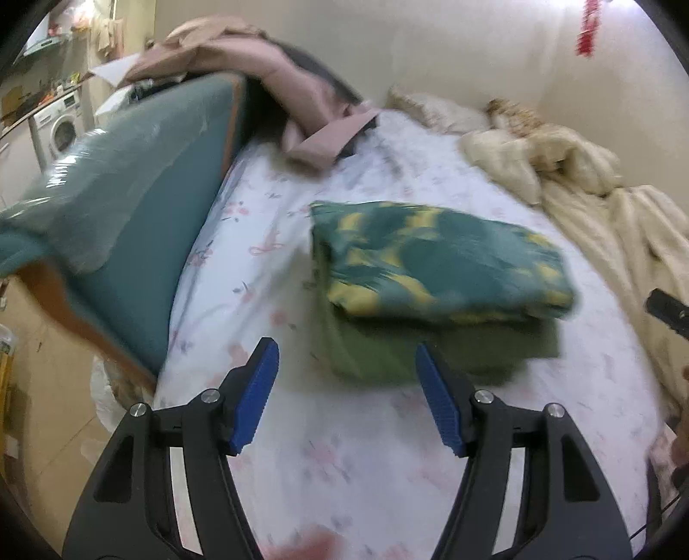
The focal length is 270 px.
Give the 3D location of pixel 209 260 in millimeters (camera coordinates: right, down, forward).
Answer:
(-161, -20, 285)

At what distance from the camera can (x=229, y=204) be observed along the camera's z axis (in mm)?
370

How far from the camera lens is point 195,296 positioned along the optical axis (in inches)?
9.85

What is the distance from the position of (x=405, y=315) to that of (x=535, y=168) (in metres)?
0.82

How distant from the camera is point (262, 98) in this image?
56.3cm

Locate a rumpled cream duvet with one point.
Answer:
(602, 216)

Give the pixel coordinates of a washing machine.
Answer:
(62, 129)

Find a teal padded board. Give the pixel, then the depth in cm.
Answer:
(129,207), 14.6 cm

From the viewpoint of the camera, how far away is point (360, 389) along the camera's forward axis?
25.1cm

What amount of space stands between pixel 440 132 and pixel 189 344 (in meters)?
1.07

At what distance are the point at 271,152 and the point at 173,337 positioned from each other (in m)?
0.47

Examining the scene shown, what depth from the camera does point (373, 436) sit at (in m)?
0.22

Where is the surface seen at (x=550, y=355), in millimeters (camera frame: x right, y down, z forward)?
(254, 96, 245)

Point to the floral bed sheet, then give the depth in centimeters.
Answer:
(344, 474), 19.3 centimeters

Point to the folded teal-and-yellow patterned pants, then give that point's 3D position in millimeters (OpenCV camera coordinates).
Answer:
[439, 267], at (78, -8, 211)

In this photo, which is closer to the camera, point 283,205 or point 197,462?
point 197,462

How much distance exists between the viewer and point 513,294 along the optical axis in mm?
201

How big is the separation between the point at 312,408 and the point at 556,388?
13.45 inches

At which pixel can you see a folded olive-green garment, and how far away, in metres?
(387,349), 0.207 metres

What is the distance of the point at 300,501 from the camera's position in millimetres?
169

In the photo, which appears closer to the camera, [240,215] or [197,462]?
[197,462]

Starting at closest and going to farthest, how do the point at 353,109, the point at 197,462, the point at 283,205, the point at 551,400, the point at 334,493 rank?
the point at 197,462 < the point at 334,493 < the point at 551,400 < the point at 283,205 < the point at 353,109

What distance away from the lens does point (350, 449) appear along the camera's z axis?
0.690 ft
